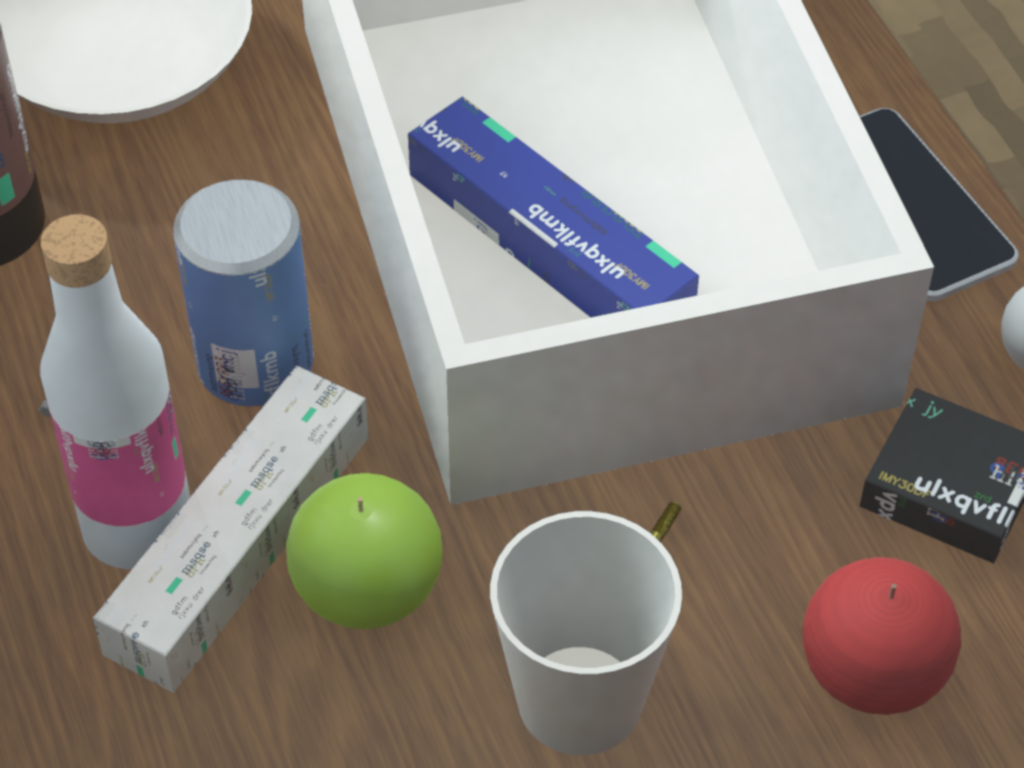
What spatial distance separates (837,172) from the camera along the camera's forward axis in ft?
4.160

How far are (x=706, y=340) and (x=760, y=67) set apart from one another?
0.824ft

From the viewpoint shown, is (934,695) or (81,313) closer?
(81,313)

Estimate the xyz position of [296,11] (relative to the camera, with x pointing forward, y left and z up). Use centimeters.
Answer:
(147.5, 13.8, 23.9)

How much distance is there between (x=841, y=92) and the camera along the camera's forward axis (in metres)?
1.265

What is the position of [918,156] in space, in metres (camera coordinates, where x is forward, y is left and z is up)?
(1.388, -0.246, 0.138)

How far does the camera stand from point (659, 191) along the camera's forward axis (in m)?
1.377

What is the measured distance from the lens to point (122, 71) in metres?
1.436

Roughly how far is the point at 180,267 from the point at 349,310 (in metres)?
0.139

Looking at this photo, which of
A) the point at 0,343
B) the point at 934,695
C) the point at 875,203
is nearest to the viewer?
the point at 934,695

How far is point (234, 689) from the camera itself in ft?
3.843

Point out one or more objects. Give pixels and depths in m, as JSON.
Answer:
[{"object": "can", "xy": [244, 289], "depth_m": 1.196}]

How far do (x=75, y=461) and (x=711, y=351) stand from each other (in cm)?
33.0

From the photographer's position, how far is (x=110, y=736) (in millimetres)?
1155

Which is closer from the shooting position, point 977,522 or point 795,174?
point 977,522

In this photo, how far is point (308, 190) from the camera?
4.530ft

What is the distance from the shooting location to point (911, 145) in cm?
139.4

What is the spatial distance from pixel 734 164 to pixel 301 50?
0.939 feet
